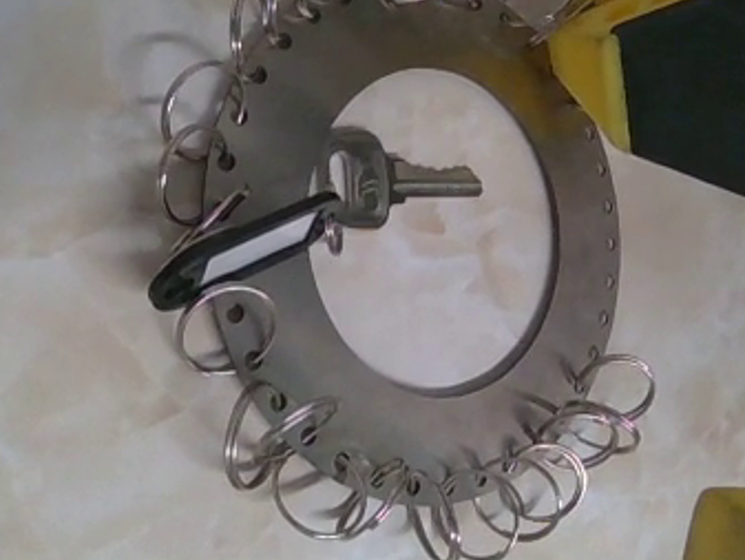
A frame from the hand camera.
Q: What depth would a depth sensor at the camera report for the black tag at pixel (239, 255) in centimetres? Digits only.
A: 18.4
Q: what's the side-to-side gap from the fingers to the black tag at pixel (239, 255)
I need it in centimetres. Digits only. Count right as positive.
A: -1.9
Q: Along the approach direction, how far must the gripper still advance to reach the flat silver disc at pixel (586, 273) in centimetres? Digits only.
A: 15.9
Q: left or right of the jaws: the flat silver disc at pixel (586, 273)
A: right
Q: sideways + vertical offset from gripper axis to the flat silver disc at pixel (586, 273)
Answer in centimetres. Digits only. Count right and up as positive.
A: 7.8, -6.1
